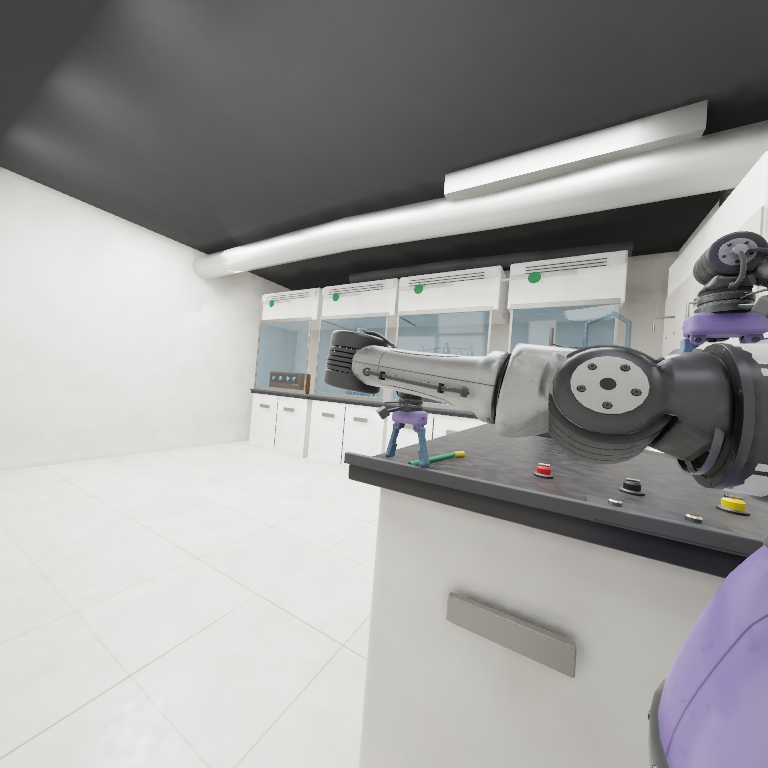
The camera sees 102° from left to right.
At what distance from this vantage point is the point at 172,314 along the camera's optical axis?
4695mm

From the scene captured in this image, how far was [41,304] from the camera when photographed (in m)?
3.514

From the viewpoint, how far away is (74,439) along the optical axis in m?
3.825

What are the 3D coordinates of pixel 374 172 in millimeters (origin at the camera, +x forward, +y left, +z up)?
(2843, 88, 1954)

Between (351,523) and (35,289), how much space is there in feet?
14.330

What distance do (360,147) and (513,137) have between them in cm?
120.4

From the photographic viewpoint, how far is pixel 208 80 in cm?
208.3

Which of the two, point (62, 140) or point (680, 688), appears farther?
point (62, 140)

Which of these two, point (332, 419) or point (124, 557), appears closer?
point (124, 557)

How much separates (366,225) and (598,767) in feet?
11.898

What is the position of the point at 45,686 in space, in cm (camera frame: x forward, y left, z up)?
(115.4, 127.0, -113.5)

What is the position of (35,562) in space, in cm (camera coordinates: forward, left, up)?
(186.1, 210.7, -107.9)

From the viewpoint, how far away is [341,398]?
454.1 centimetres

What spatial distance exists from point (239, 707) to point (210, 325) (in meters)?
5.212

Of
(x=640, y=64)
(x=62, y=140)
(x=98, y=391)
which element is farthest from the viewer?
(x=98, y=391)

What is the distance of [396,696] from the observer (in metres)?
0.822

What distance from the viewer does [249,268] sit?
4.414m

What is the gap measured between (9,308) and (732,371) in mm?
5347

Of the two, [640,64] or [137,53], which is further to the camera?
[137,53]

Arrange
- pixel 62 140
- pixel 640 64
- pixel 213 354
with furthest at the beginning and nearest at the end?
pixel 213 354, pixel 62 140, pixel 640 64

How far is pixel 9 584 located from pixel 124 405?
3.117 metres

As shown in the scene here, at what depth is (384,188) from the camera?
120.42 inches

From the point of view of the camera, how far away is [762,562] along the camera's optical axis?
0.818ft
